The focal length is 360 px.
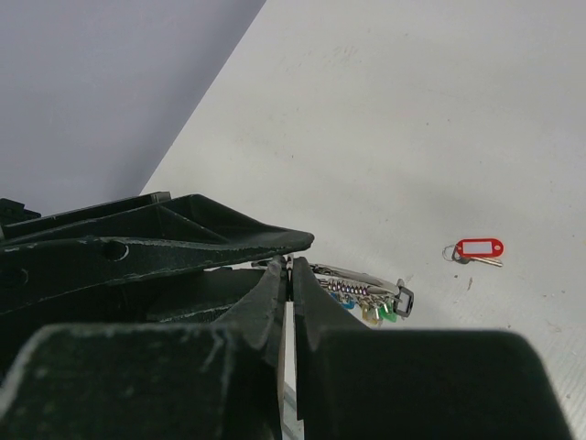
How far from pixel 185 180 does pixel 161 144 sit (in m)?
0.163

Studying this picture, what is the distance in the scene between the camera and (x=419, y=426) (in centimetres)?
2.9

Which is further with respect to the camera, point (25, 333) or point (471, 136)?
point (471, 136)

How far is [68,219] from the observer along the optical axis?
171 mm

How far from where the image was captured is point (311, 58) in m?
0.633

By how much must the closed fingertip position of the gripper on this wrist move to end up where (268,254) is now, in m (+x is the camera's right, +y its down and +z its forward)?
(-0.010, -0.004, 0.004)

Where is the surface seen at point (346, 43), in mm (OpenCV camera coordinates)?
(89, -305, 605)

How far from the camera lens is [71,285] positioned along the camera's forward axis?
135 millimetres

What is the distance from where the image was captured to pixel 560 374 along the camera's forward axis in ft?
1.115

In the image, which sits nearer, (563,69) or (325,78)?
(563,69)

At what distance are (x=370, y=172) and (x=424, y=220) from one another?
0.344 ft

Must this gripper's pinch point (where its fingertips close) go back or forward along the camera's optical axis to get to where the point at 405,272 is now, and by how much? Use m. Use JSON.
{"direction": "forward", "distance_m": 0.290}

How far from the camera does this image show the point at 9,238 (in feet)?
0.476

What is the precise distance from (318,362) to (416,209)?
44.4 centimetres

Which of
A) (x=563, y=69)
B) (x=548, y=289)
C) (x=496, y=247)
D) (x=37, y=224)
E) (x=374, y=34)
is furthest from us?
(x=374, y=34)

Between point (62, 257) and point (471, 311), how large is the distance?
0.394m

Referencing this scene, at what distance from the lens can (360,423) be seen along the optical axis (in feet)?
0.096

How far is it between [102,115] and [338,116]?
45.5 centimetres

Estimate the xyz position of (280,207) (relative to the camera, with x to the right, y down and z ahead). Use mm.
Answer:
(-22, -23, 561)

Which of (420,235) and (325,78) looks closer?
(420,235)

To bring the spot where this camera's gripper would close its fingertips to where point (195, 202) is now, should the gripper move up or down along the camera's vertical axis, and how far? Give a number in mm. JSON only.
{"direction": "up", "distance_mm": 29}

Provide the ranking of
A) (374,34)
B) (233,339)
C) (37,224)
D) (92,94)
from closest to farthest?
(233,339) < (37,224) < (374,34) < (92,94)

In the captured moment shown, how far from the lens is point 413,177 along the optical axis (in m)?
0.473

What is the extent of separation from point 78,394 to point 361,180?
498 mm

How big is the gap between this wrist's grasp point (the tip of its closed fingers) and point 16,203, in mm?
232

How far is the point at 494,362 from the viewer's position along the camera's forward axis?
32mm

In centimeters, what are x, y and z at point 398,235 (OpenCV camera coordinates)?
(13.4, 1.6, 45.8)
